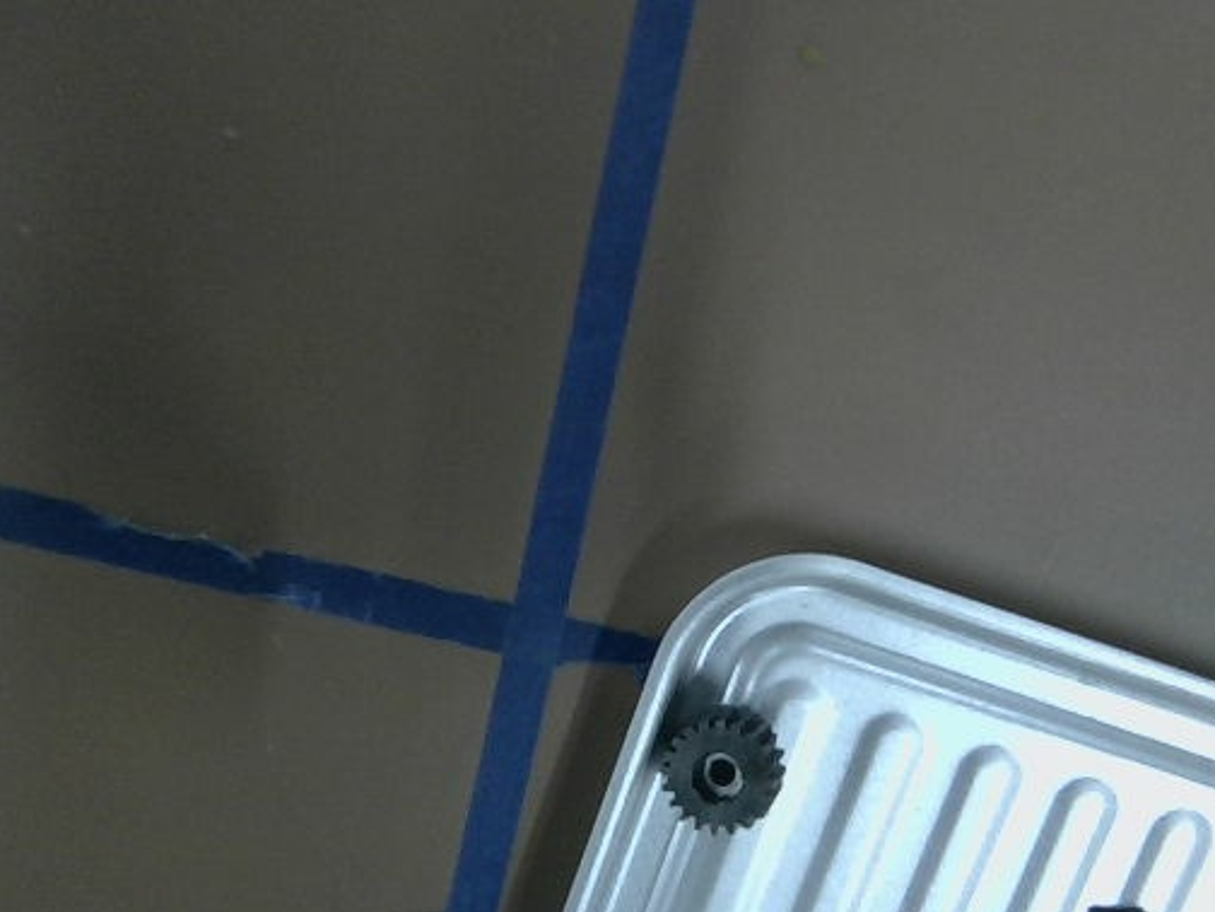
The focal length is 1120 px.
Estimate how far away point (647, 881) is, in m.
0.218
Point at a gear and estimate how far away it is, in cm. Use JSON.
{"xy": [724, 770], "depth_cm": 20.7}
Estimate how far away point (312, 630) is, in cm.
21.1
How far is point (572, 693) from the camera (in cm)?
21.4
